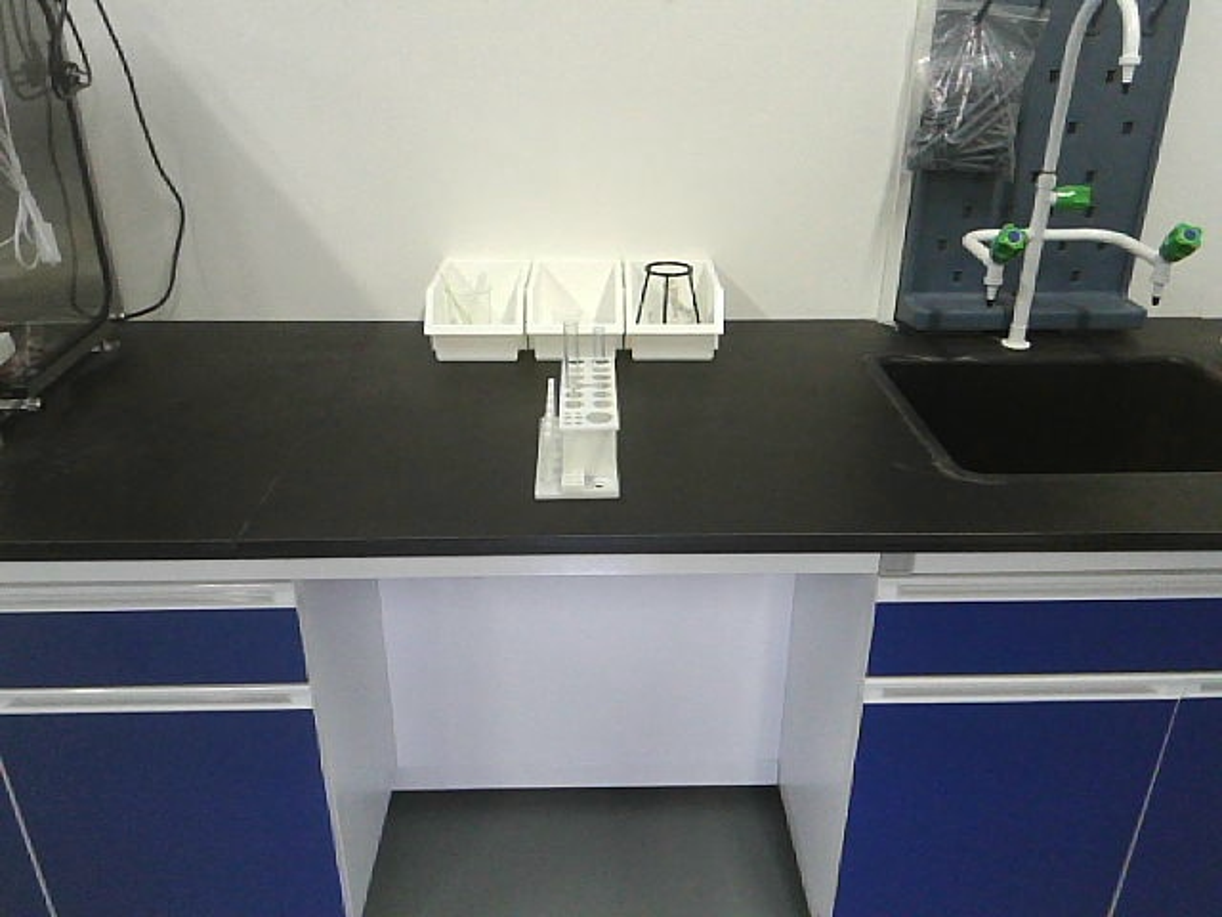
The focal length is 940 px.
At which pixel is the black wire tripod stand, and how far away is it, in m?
(667, 276), 1.629 m
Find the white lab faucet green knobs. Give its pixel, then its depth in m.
(991, 255), 1.338 m
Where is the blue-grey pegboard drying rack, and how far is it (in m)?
(1112, 128), 1.549 m
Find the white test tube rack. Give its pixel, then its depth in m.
(579, 438), 1.092 m
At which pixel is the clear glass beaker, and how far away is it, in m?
(466, 298), 1.626 m
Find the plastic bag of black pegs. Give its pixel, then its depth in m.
(976, 54), 1.492 m
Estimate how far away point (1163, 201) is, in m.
1.598
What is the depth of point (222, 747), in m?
1.183
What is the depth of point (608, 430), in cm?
109.0
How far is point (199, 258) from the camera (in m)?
1.661
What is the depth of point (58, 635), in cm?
110.1
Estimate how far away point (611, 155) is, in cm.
157.0
